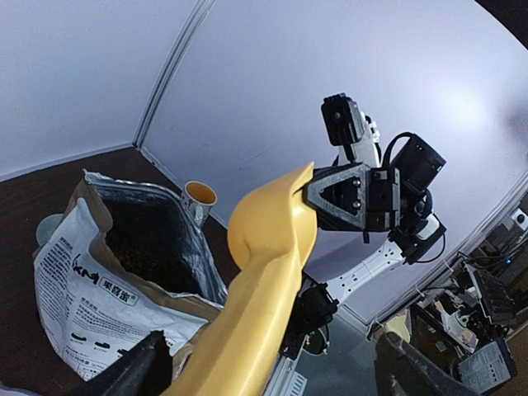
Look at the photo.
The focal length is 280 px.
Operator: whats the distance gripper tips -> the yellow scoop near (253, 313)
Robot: 16 mm.
